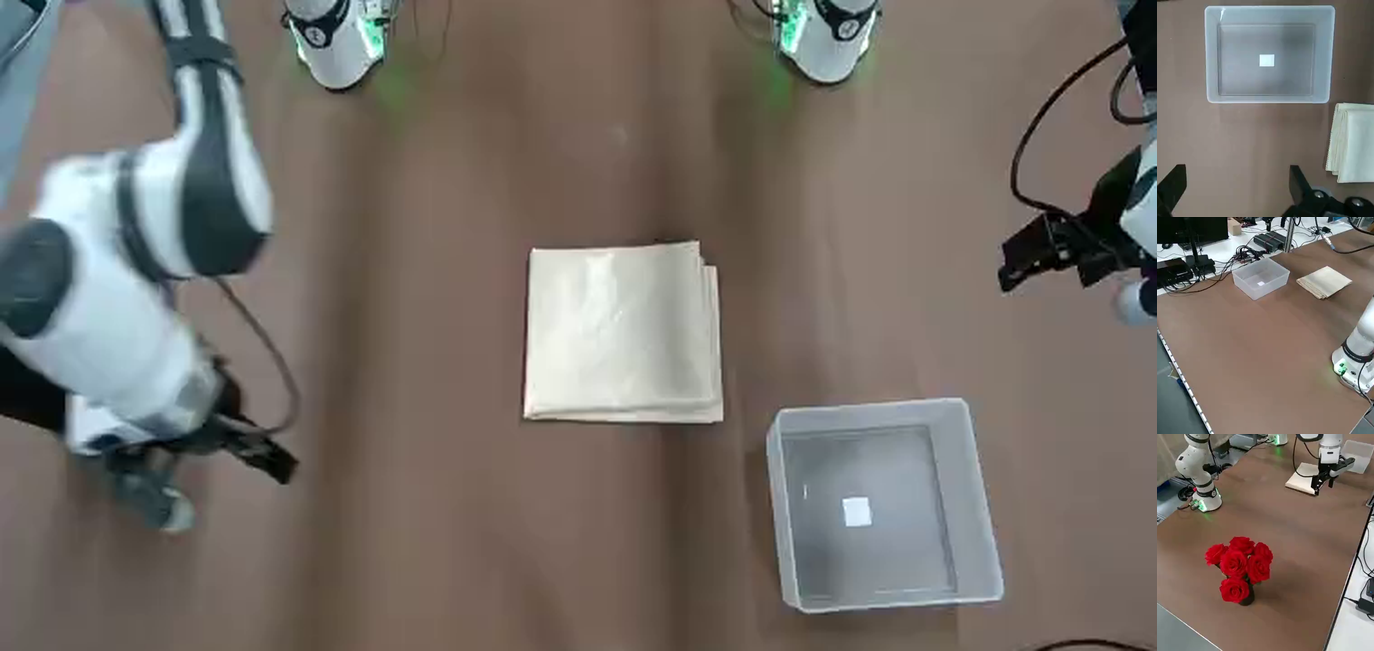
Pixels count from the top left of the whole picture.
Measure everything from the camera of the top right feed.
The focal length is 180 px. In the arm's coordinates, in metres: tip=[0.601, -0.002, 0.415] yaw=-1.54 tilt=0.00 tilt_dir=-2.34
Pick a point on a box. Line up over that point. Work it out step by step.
Box: pixel (1267, 98)
Going straight down, the gripper lands at: (1247, 109)
Offset right in the picture ≈ 0.060 m
Offset up in the picture ≈ 0.039 m
Picture right, in the arm's axes = (cos(yaw), sin(yaw)) = (cos(-1.54), sin(-1.54)) = (0.031, -1.000)
Picture up, in the arm's axes = (-sin(yaw), cos(yaw)) = (1.000, 0.031)
Move = offset right * picture right + offset up * picture up = 0.060 * (0.031, -1.000) + 0.039 * (1.000, 0.031) = (0.041, -0.059) m
Target = tip + move = (0.601, -0.002) + (0.041, -0.059) = (0.642, -0.061) m
Length of the move = sqrt(0.041^2 + (-0.059)^2) = 0.072 m
Lined up to begin with (within 0.02 m)? 0.072 >= 0.02, so no
